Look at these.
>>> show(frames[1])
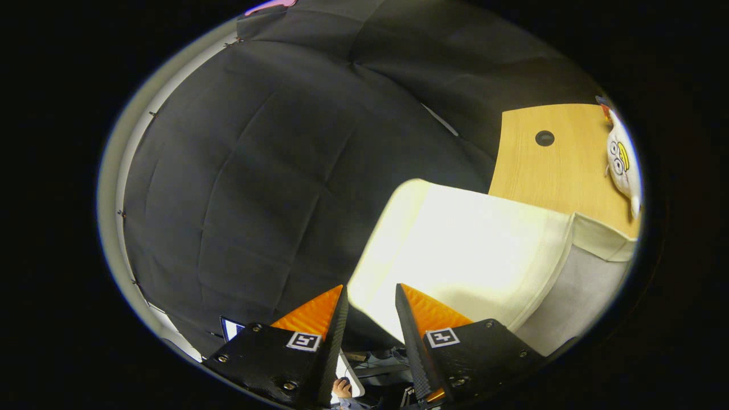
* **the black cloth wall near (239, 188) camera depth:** 542 mm.
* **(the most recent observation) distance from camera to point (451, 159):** 794 mm.
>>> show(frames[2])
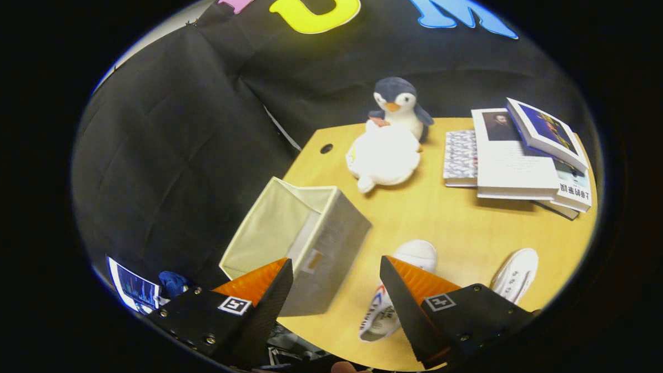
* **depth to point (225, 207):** 901 mm.
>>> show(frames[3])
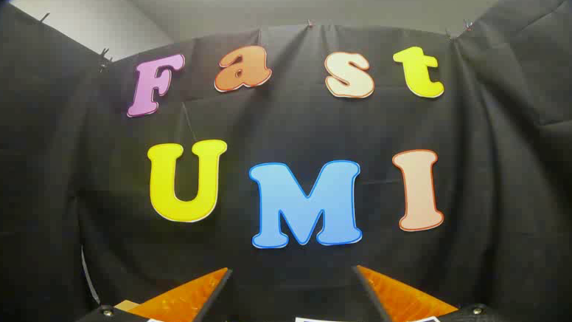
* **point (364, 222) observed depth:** 703 mm.
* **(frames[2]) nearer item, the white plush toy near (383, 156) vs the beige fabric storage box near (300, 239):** The white plush toy.
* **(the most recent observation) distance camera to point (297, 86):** 861 mm.
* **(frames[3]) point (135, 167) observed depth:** 866 mm.
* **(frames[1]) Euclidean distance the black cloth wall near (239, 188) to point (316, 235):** 358 mm.
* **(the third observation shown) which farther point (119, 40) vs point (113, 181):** Point (119, 40).
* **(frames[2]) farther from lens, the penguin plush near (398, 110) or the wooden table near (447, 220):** The penguin plush.
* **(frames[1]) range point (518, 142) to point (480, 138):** 455 mm.
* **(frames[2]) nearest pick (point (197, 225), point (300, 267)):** Point (300, 267).
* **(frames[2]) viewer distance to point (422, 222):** 330 mm.
